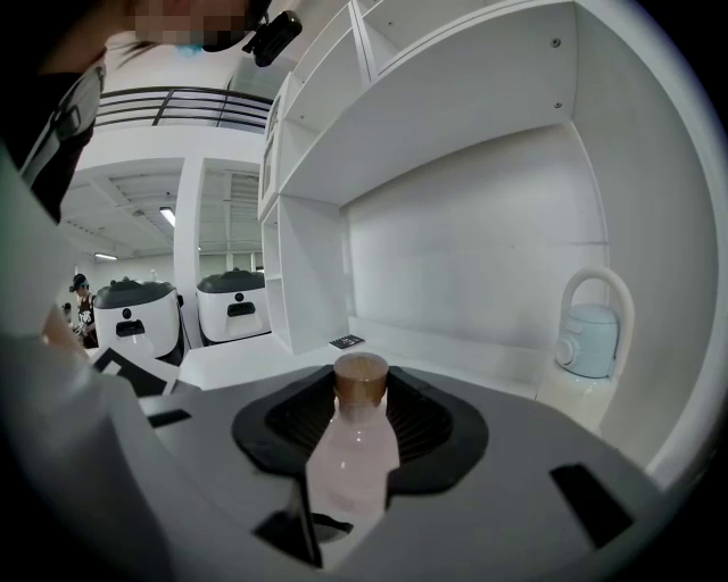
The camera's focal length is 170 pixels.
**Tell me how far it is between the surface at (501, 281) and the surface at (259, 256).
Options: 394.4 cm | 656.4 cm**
656.4 cm

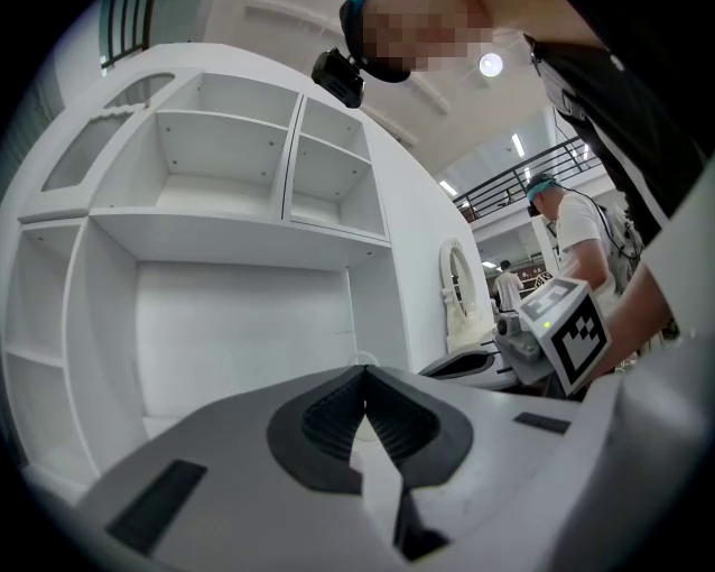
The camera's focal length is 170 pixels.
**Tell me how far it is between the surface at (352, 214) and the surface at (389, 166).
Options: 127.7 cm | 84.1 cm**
84.1 cm

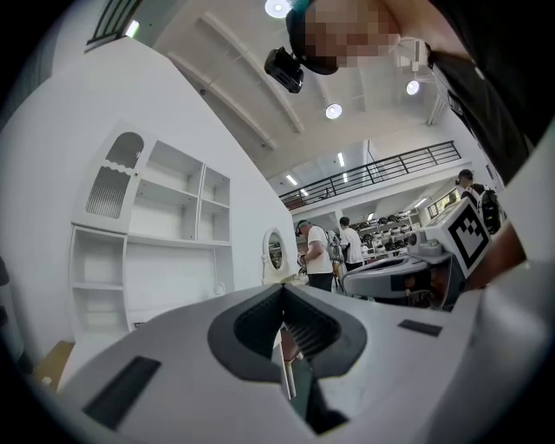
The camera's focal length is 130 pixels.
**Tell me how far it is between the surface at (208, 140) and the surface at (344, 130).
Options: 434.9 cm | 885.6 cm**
434.9 cm

